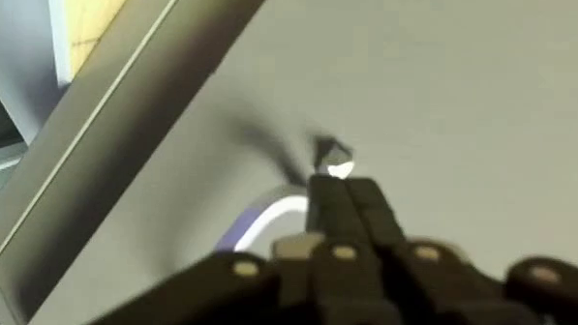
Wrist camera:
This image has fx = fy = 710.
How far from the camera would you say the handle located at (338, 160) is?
32.0 centimeters
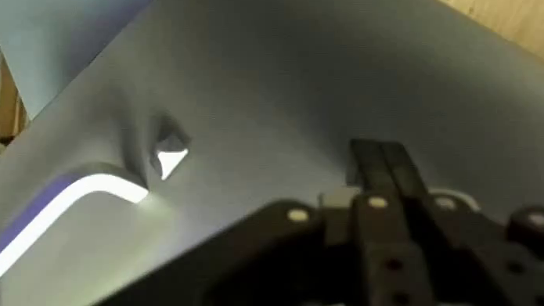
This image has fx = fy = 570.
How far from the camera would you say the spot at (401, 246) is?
10.2 centimeters
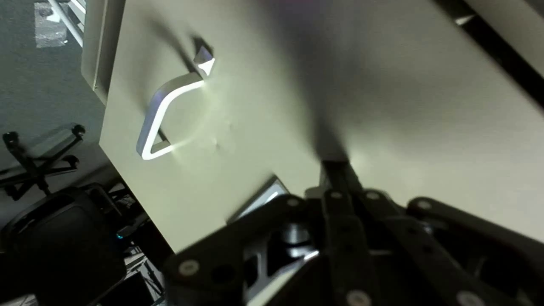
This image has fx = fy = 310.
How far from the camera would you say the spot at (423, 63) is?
13.2 centimeters
